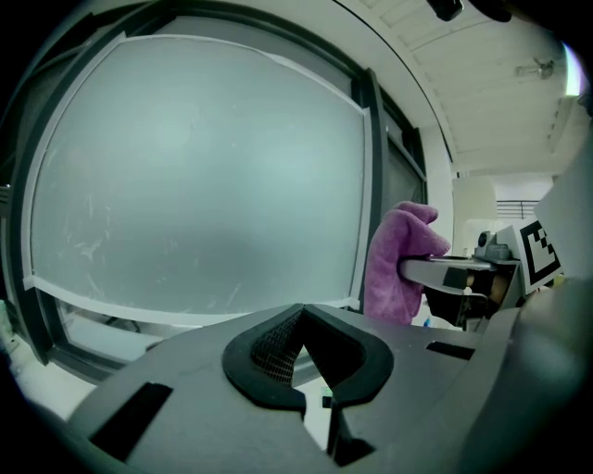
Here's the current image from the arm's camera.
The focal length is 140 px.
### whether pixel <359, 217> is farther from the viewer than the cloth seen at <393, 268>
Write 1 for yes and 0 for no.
1

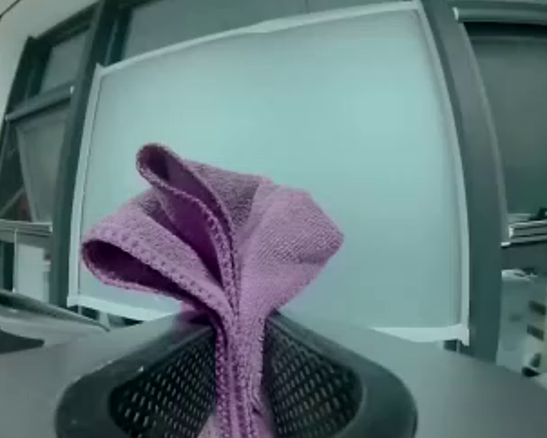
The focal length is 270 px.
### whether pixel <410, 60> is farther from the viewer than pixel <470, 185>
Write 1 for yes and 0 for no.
1

